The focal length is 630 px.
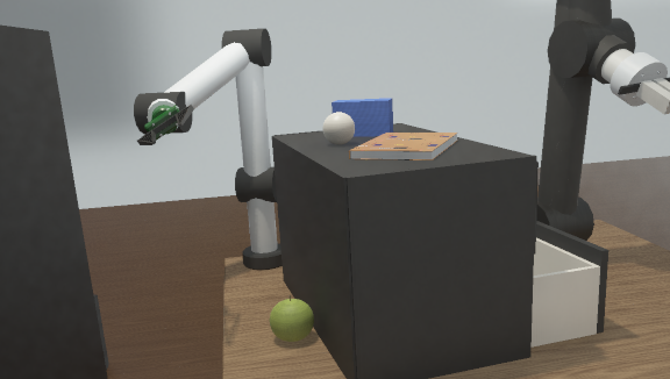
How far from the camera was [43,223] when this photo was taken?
3.918 ft

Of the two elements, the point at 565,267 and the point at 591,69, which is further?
the point at 591,69

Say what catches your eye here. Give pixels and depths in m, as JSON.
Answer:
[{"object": "block", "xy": [368, 115], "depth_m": 1.188}, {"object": "book", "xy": [405, 147], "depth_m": 0.960}, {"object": "ball", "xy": [339, 128], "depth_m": 1.081}]

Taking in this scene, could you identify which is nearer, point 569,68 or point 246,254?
point 569,68

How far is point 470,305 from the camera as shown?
36.14 inches

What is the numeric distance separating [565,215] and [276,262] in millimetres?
637

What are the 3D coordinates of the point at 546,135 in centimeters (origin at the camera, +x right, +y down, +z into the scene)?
(42.9, -10.9, 128.8)

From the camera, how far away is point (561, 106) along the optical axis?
1246mm

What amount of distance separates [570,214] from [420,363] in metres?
0.57

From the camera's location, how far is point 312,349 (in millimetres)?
1035

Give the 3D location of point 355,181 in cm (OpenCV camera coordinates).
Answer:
(2.7, -0.9, 82.8)

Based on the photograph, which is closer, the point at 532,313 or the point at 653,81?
the point at 532,313

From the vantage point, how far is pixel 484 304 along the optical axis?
3.033 ft

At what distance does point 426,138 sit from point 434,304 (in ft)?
0.92

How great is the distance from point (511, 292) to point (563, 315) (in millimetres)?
122

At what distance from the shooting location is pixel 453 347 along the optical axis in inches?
36.36

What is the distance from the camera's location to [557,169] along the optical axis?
4.198 feet

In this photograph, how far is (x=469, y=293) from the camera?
2.996ft
